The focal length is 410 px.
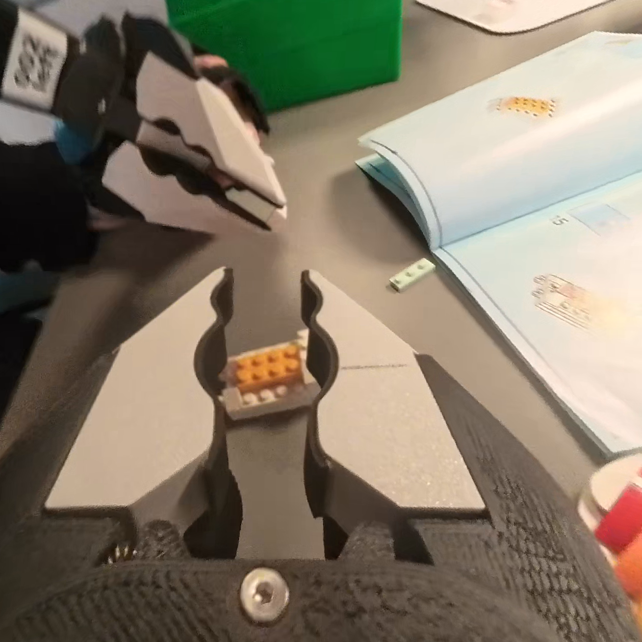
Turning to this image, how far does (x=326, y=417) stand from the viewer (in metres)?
0.080

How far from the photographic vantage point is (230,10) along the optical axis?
33.7 cm

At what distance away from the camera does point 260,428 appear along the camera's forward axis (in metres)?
0.193

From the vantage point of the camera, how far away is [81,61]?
19.4 centimetres

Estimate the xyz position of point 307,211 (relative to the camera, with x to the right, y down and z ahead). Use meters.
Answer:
(-0.013, -0.079, 0.294)

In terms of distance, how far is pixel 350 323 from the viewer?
0.107 meters

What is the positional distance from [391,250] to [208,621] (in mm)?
224

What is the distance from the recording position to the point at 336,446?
0.075 m

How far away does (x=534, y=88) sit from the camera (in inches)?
10.18

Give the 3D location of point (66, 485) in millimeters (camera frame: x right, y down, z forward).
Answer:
(-42, 27, 63)

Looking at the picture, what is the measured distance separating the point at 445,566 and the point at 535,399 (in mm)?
138

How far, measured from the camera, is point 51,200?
300mm

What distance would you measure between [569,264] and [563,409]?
0.078 m

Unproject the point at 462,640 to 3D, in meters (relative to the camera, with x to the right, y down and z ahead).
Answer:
(0.015, 0.036, 0.050)

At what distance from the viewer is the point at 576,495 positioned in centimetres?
15.6
